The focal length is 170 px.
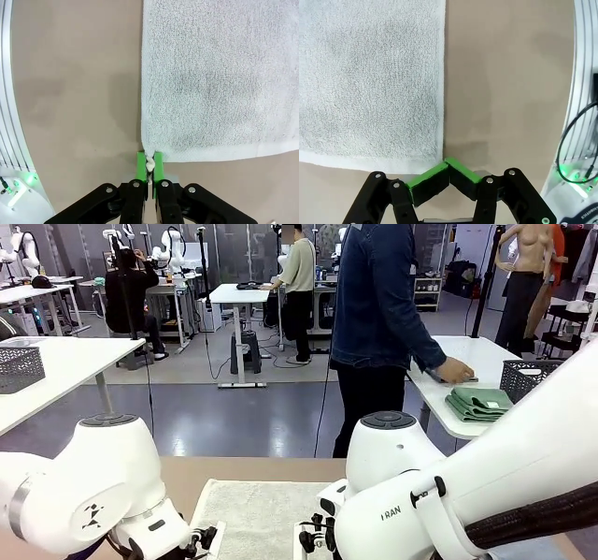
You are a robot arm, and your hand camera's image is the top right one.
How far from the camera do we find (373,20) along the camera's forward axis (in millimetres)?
113

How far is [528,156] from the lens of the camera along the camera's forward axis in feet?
0.529

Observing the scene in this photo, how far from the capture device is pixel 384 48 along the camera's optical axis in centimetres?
12.1

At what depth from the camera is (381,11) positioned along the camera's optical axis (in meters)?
0.111

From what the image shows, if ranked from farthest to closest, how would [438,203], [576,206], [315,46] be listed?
[576,206], [438,203], [315,46]

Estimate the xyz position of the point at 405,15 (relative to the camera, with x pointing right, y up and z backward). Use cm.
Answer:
(-3.4, 7.8, -11.4)

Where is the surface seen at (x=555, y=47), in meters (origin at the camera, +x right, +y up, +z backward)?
(0.100, 0.063, -0.126)

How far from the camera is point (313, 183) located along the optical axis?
16.4cm

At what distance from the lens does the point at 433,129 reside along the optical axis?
0.146 metres

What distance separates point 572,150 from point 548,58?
324 mm

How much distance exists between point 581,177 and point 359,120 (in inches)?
19.04

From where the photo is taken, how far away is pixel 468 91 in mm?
137

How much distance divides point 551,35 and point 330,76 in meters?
0.204

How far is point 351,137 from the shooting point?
0.144 m

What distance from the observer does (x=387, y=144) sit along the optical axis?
0.149 metres

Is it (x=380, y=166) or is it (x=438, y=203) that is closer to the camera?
(x=380, y=166)

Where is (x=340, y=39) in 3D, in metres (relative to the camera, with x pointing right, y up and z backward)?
(-0.093, 0.065, -0.115)

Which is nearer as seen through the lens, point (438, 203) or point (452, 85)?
point (452, 85)

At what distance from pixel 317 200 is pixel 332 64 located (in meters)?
0.206

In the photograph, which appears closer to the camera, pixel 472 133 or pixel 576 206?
pixel 472 133

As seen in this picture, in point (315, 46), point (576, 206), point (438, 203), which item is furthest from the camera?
point (576, 206)

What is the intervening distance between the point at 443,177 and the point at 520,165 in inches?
3.50

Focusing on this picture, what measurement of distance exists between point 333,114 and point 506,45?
167mm
